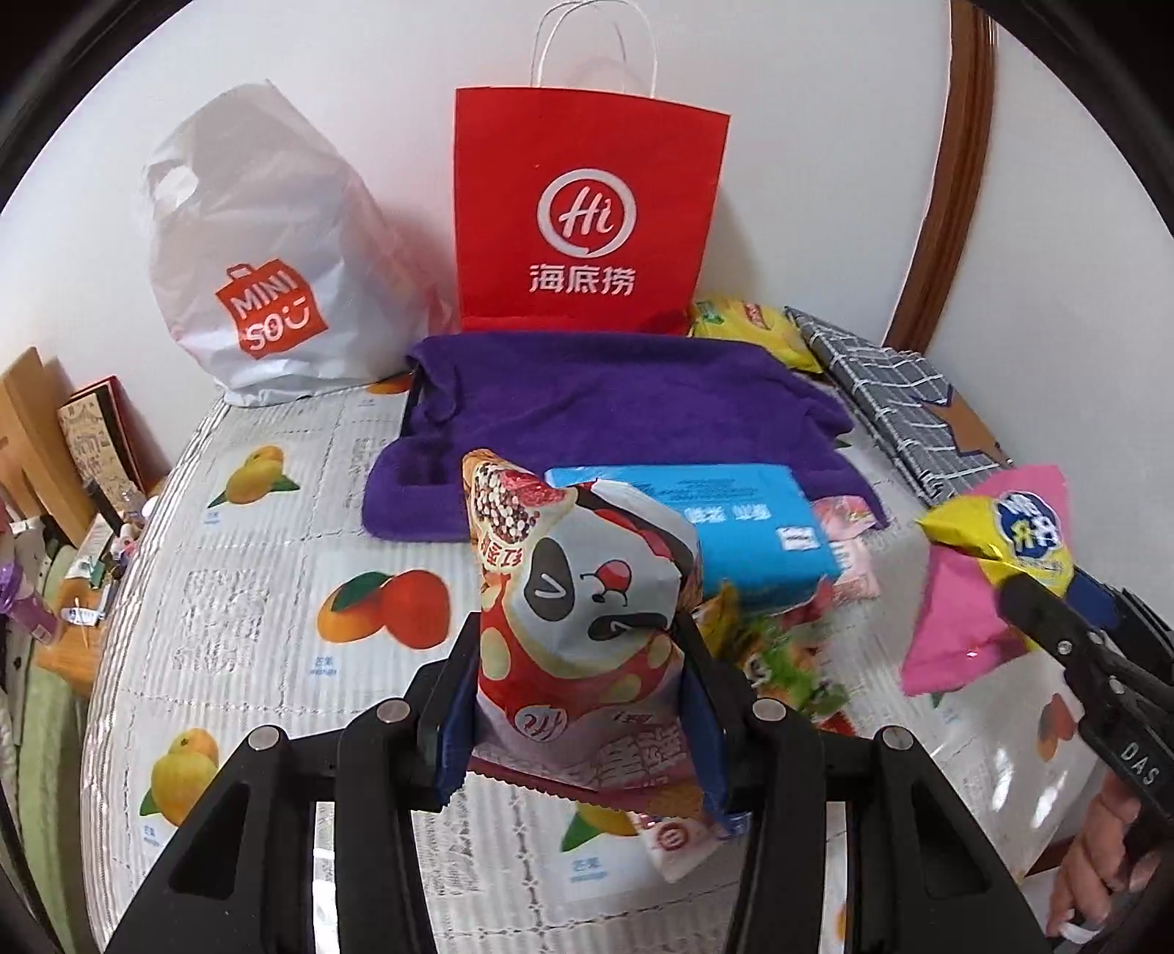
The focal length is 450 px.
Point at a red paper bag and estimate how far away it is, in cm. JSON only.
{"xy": [585, 197], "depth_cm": 31.2}
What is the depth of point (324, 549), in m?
0.260
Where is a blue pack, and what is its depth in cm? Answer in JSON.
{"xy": [764, 541], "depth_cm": 22.0}
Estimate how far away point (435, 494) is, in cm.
25.3
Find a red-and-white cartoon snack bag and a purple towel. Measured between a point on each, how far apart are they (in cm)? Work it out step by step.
Red-and-white cartoon snack bag: pixel (588, 571), depth ≈ 8.0 cm
Purple towel: pixel (544, 398), depth ≈ 37.6 cm
Gap in the image plane ≈ 11.0 cm
Depth gap = 37.6 − 8.0 = 29.6 cm
Total distance = √(gap in the image plane² + depth gap²) = √(11.0² + 29.6²) = 31.6 cm
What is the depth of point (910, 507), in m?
0.337
